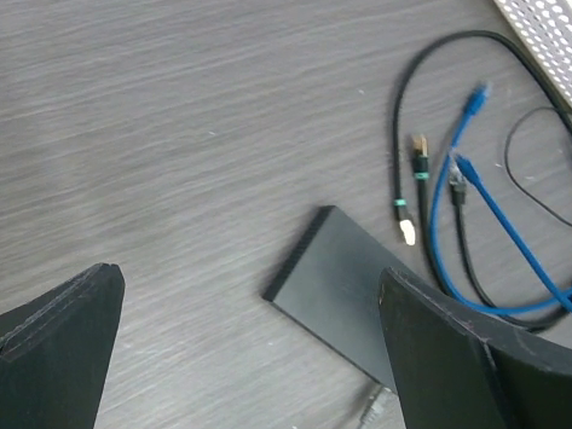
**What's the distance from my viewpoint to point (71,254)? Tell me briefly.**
Close to 34.6 centimetres.

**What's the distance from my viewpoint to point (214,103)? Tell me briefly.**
Close to 39.7 centimetres.

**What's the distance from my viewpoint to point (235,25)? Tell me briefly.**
Close to 40.8 centimetres.

